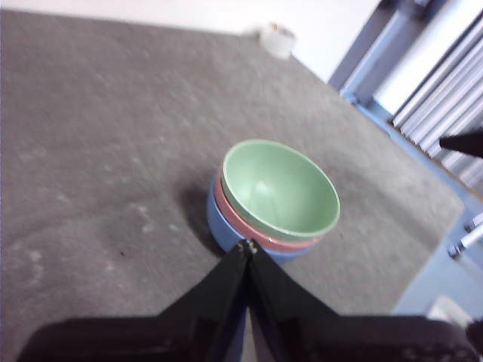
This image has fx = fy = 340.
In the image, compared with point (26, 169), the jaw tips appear lower.
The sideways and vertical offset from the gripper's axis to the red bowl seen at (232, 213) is 1.6 cm to the left and 8.6 cm down.
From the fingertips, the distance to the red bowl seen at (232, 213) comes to 22.7 cm.
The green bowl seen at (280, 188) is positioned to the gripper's right.
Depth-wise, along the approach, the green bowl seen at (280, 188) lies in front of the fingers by 33.8 cm.
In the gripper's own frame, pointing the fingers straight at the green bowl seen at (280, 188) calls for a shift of 4.7 cm to the right and 10.7 cm down.
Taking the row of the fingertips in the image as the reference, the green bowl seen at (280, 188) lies above it.
